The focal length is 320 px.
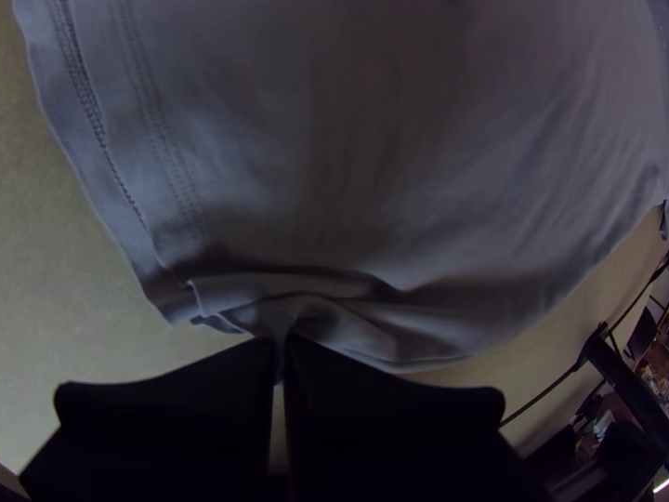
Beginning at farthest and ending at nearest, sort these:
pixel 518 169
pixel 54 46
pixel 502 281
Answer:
pixel 502 281 > pixel 518 169 > pixel 54 46

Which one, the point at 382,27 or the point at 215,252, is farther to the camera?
the point at 215,252

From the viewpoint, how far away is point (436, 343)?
0.14 metres

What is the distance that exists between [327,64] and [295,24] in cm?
1.4

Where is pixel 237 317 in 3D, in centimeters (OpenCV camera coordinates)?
(-3.3, 2.3, 10.6)

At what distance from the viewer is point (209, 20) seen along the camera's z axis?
62 millimetres

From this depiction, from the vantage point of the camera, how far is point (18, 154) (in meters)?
0.06

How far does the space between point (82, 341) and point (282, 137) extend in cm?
11.5

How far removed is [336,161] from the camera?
9.1 centimetres

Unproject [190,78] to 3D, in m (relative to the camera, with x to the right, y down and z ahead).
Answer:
(-0.036, -0.046, 0.069)

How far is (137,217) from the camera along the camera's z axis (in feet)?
0.27

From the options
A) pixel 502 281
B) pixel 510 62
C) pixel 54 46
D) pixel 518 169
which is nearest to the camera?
pixel 54 46

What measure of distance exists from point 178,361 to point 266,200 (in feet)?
0.26

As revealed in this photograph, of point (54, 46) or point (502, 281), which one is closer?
point (54, 46)

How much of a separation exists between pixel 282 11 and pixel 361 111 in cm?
3.6

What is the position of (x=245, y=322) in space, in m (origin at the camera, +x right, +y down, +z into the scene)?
(-0.030, 0.025, 0.106)

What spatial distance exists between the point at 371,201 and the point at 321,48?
49 mm

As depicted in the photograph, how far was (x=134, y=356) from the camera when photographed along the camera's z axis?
0.11 meters

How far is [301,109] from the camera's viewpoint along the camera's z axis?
0.08m

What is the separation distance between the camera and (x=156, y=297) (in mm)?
96

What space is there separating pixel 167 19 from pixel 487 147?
0.353 ft

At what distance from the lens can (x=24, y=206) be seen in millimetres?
71

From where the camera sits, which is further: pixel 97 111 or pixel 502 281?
pixel 502 281
